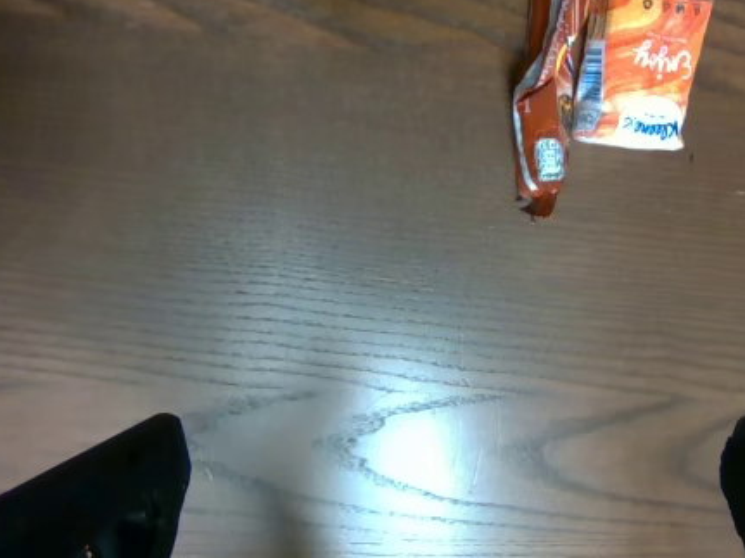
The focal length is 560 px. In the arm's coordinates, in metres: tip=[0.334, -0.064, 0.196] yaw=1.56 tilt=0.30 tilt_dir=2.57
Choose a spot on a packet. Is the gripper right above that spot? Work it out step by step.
Packet: at (642, 64)
Spot straight below the gripper: (389, 234)
Offset right in the image ~ 0.116 m
Offset up in the image ~ 0.084 m
Image right, in the arm's axes = (cos(yaw), sin(yaw)) = (cos(1.56), sin(1.56)) = (0.011, 1.000)
Image up, in the arm's axes = (-sin(yaw), cos(yaw)) = (-1.000, 0.011)
Move = offset right * image right + offset up * image up = 0.116 * (0.011, 1.000) + 0.084 * (-1.000, 0.011) = (-0.083, 0.117) m
Target = tip + move = (0.334, -0.064) + (-0.083, 0.117) = (0.251, 0.053) m
Distance to move = sqrt((-0.083)**2 + 0.117**2) = 0.143 m
Lined up (within 0.02 m)? 0.143 >= 0.02, so no
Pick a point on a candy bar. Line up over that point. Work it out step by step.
Candy bar: at (550, 76)
Spot straight below the gripper: (389, 234)
Offset right in the image ~ 0.072 m
Offset up in the image ~ 0.078 m
Image right, in the arm's axes = (cos(yaw), sin(yaw)) = (cos(1.56), sin(1.56)) = (0.011, 1.000)
Image up, in the arm's axes = (-sin(yaw), cos(yaw)) = (-1.000, 0.011)
Move = offset right * image right + offset up * image up = 0.072 * (0.011, 1.000) + 0.078 * (-1.000, 0.011) = (-0.077, 0.073) m
Target = tip + move = (0.334, -0.064) + (-0.077, 0.073) = (0.257, 0.009) m
Distance to move = sqrt((-0.077)**2 + 0.073**2) = 0.106 m
Lined up before the move (within 0.02 m)? 0.106 >= 0.02, so no
